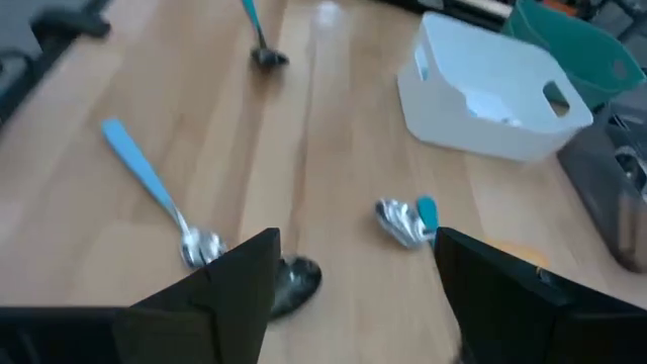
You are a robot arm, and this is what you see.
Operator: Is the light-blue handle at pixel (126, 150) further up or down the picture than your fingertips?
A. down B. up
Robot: B. up
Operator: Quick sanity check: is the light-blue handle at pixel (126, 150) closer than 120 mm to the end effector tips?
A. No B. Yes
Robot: A. No
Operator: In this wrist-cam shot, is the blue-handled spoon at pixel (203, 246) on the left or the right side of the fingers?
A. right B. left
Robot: B. left
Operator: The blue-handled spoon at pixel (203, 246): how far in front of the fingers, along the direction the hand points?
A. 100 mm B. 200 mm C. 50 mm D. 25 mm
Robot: A. 100 mm
